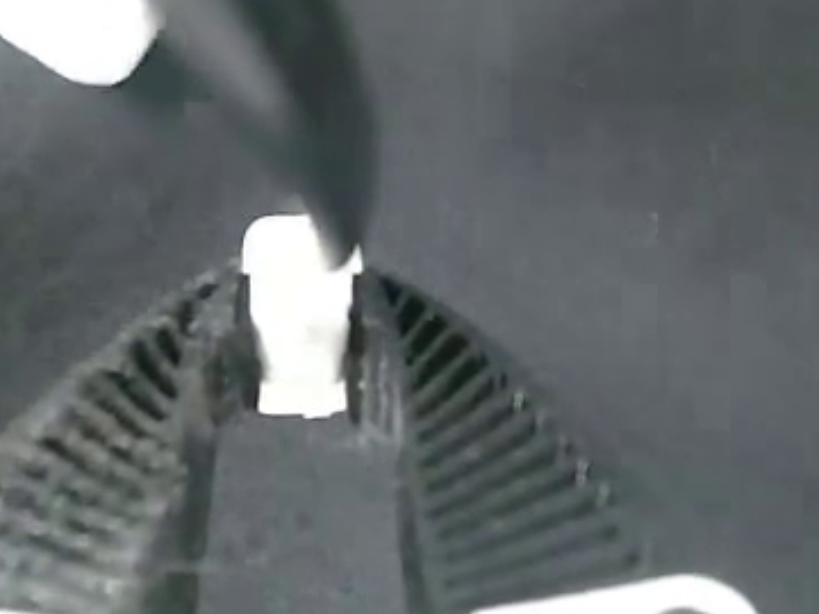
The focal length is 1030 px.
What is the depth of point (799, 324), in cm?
20.4
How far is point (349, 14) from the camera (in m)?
0.20
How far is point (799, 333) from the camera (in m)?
0.20
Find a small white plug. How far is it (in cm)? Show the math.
Location: (299, 289)
Opposite edges: (251, 316), (349, 316)
Apparent size = 349 - 251 = 98 px
Real size ~ 1.2 cm
Depth = focal length * real size / apparent size = 1030 * 1.2 / 98 = 12.6 cm
